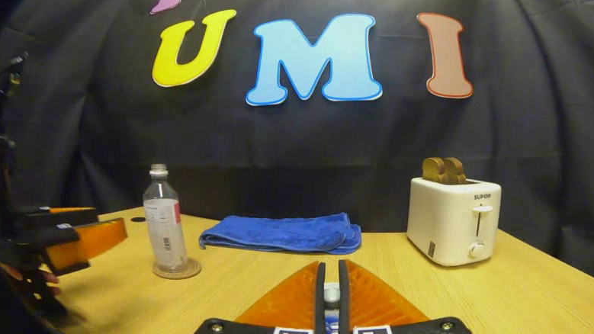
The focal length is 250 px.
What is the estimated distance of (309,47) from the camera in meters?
0.549

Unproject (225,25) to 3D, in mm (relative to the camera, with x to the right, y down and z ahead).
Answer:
(-236, -478, 603)

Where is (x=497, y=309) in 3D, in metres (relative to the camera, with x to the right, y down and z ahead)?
(0.235, 0.210, 0.171)

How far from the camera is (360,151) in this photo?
1.755 feet

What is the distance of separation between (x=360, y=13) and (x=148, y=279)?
82.2 cm

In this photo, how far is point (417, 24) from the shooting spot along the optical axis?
496mm

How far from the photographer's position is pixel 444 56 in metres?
0.487

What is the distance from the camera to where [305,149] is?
21.98 inches

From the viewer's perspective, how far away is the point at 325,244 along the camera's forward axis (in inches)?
17.01

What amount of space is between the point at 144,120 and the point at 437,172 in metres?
0.813

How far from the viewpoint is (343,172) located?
1.792 feet

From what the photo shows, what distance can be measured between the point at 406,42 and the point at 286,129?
40.2 cm

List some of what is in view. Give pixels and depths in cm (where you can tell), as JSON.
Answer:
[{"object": "water bottle", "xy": [165, 229]}, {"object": "wooden table", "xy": [526, 303]}, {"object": "round coaster", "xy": [186, 272], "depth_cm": 32.4}, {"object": "mostly hidden teapot lid", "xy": [332, 293], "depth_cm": 10.2}]

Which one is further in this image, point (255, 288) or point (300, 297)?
point (255, 288)

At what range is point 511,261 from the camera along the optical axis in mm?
271

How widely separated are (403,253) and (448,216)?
0.138 metres

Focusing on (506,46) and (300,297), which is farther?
(506,46)
